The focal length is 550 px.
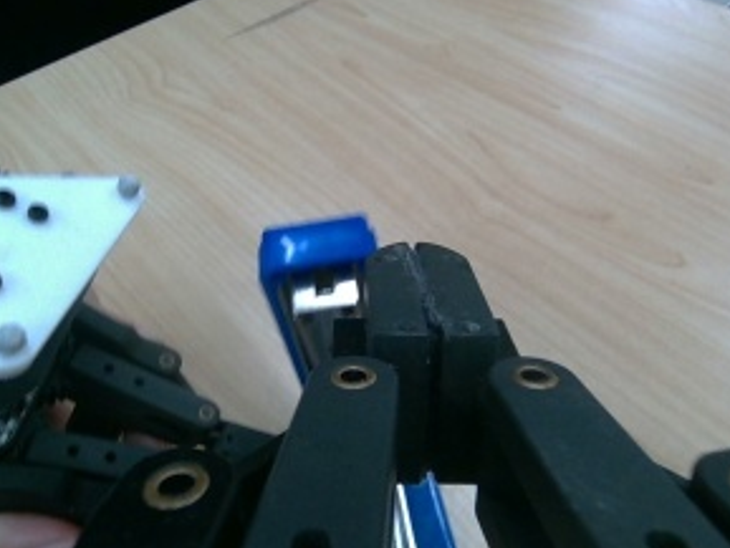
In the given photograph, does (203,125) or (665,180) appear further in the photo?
(203,125)

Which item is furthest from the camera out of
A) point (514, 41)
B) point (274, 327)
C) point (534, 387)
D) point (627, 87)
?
point (514, 41)

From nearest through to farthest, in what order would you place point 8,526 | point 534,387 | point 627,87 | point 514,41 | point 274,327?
point 534,387, point 8,526, point 274,327, point 627,87, point 514,41

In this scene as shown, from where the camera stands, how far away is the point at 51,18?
0.544 metres

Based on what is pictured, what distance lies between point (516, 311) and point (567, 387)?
0.634 ft

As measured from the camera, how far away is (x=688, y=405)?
0.225 meters

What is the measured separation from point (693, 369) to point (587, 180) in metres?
0.118

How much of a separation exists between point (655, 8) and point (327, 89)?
26.0cm

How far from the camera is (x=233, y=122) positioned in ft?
1.161

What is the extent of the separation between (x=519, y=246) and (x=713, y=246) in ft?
0.317

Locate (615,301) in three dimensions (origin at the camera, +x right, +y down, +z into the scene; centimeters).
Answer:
(11.7, 1.3, 25.7)

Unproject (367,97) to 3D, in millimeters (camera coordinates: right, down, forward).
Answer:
(2, -117, 362)

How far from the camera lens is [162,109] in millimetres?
367

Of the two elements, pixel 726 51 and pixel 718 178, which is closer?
pixel 718 178

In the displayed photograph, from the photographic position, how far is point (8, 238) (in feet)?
0.382

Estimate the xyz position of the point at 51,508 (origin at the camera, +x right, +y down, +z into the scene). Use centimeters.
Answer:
(-8.2, 6.2, 14.5)

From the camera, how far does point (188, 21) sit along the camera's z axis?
1.429ft

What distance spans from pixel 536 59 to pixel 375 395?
0.370 meters

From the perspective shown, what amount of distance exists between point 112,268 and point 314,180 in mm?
119

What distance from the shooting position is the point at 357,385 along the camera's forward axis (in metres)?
0.069

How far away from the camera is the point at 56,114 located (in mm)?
372

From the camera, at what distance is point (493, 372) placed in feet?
0.239

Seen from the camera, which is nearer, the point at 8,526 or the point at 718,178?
the point at 8,526
